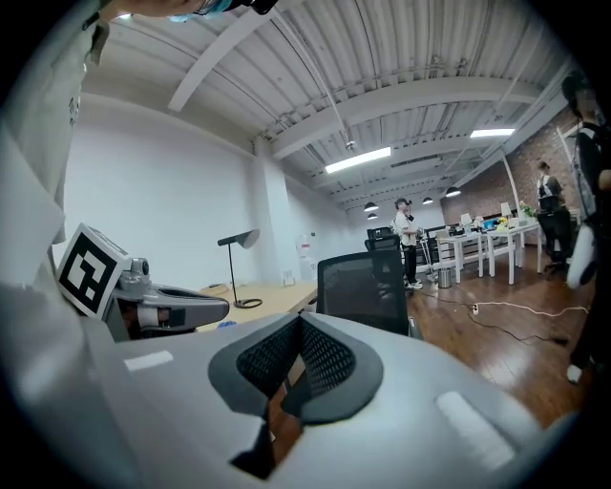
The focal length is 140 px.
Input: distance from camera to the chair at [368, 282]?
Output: 0.71m
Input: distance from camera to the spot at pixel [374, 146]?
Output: 2.73m
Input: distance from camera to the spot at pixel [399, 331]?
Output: 0.54m
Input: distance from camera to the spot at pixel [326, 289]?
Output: 0.82m
